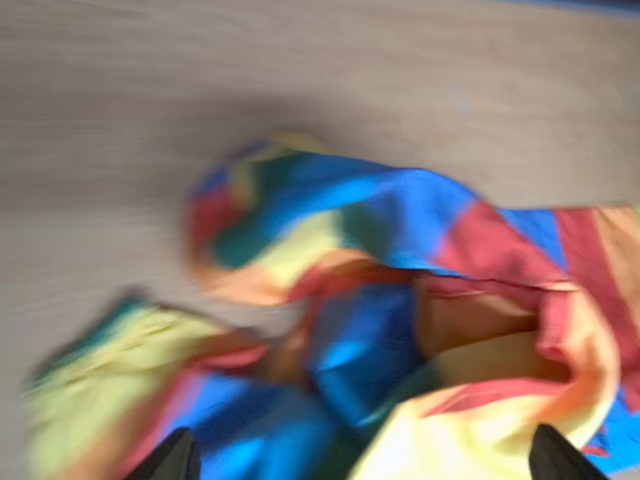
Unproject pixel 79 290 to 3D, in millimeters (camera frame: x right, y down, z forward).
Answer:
(-173, 34, 295)

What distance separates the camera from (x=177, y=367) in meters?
0.289

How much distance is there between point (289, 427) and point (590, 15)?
612 mm

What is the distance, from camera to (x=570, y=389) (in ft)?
0.612

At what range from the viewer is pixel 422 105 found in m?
0.393

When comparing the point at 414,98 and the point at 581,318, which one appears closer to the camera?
the point at 581,318

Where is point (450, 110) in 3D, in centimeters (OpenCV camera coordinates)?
(14.4, -13.3, 40.0)

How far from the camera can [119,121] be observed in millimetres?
331

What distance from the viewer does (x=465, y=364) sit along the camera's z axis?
211mm

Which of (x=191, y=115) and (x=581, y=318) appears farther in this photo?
(x=191, y=115)

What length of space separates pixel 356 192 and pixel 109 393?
0.219m

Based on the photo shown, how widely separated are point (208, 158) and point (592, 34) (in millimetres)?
522

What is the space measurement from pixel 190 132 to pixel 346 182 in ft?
0.655

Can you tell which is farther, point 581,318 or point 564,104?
point 564,104

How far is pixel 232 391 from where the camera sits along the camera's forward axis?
25.8cm

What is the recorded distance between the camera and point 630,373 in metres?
0.354

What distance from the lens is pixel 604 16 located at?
1.613 feet

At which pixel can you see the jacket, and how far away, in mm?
(445, 331), 256 mm
